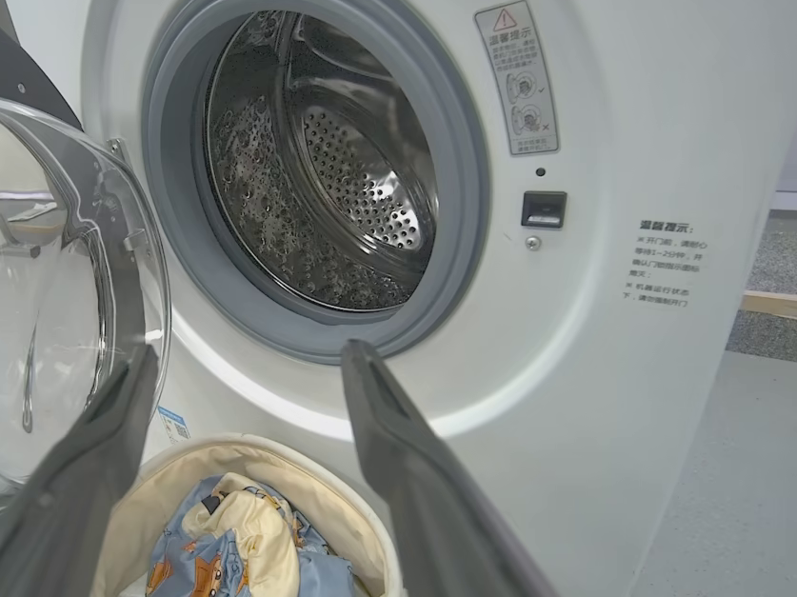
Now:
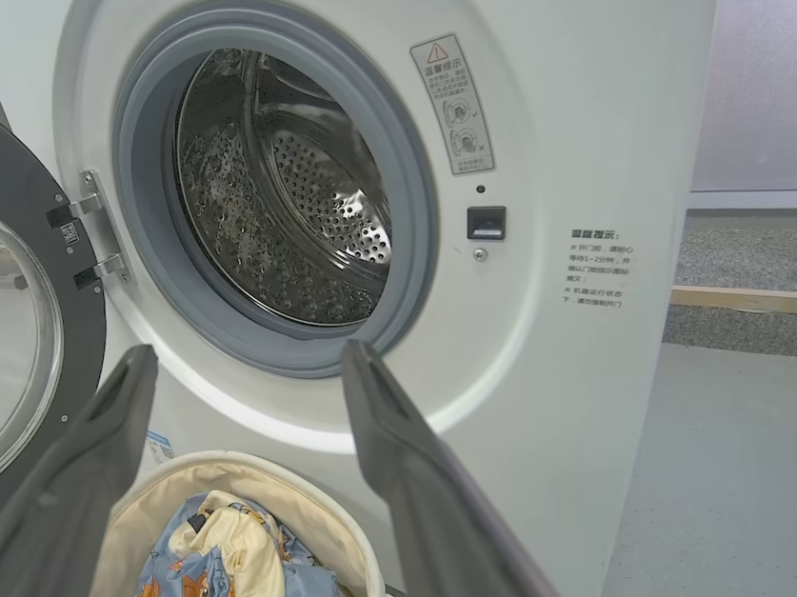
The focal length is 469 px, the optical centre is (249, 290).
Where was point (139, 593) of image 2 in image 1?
[150, 571]
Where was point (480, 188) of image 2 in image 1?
[540, 170]
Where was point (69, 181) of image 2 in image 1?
[98, 149]
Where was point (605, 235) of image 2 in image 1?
[677, 228]
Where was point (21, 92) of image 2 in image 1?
[49, 55]
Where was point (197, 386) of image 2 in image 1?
[216, 365]
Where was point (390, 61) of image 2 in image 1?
[451, 28]
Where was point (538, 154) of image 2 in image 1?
[611, 136]
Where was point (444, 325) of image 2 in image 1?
[485, 316]
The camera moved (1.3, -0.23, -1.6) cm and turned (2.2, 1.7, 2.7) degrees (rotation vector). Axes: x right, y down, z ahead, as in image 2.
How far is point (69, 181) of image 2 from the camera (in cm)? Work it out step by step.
In image 1: (98, 149)
Lens distortion: small
With the camera's turn undone = (98, 149) rotated by (-2.2, -1.7, -2.7) degrees = (78, 175)
Shift in x = 78 − 69 = 9 px, too small to triangulate
Estimated depth ≈ 53.4 cm
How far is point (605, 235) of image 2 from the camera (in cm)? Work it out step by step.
In image 1: (677, 228)
Lens distortion: too large to triangulate
Estimated depth ≈ 25.3 cm
